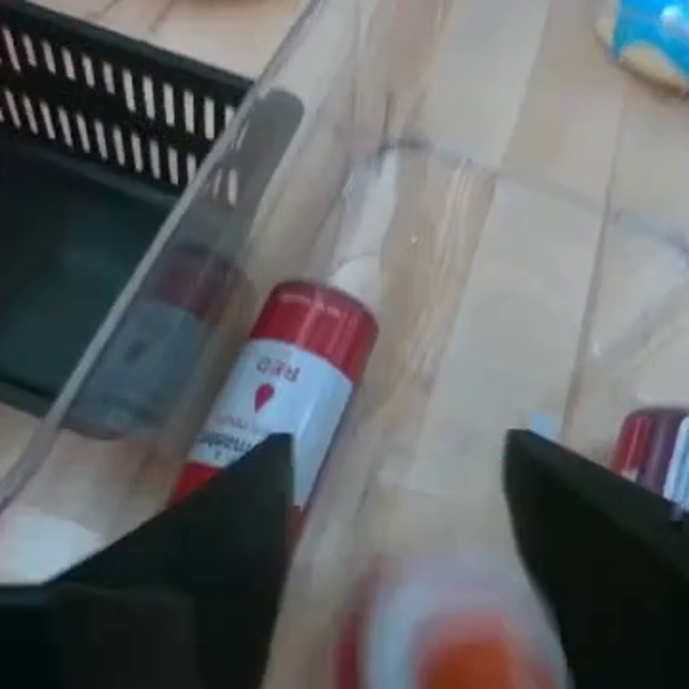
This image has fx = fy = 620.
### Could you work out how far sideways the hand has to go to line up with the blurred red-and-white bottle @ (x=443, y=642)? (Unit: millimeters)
16 millimeters to the right, roughly.

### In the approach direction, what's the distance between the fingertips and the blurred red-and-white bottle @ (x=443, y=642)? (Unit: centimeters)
4.2 centimeters.

